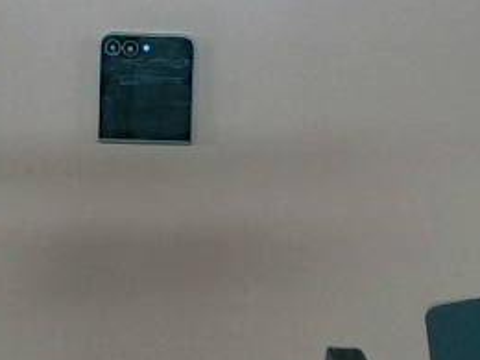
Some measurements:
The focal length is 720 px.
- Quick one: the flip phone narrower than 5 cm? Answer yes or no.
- No.
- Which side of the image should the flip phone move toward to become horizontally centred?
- Right.
